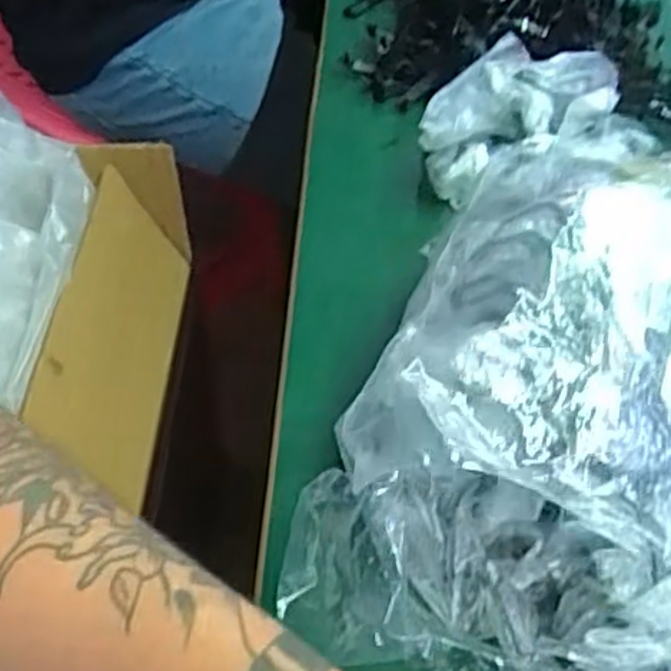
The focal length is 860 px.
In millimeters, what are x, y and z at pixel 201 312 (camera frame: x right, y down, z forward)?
(-159, -27, 1023)

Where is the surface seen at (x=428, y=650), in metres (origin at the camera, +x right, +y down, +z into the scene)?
(0.039, 0.133, 0.357)

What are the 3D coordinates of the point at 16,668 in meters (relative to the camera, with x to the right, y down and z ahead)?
(-0.121, 0.126, 0.324)

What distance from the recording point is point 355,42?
685mm

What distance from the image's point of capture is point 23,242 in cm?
74.8

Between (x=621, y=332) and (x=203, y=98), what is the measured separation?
636mm

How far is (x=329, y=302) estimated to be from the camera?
62.5cm

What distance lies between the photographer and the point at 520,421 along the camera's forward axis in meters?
0.325

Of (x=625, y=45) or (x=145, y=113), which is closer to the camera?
(x=625, y=45)

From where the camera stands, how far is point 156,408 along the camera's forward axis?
104.1cm

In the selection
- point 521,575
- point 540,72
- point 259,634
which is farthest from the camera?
point 540,72

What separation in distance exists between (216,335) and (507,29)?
53.1 cm

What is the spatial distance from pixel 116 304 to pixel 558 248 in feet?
2.264

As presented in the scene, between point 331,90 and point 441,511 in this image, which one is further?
point 331,90

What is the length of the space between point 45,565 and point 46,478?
3.7 centimetres

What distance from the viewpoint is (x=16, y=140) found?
0.763 meters

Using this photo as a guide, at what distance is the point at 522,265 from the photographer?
0.374 m

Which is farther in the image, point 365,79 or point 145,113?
point 145,113

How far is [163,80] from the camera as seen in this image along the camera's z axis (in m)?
0.884

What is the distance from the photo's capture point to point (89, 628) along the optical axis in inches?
11.95

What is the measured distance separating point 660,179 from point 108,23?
0.656 metres

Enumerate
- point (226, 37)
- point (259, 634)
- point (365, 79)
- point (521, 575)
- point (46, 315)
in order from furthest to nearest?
point (226, 37) → point (46, 315) → point (365, 79) → point (521, 575) → point (259, 634)

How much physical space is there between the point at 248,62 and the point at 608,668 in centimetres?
70.6
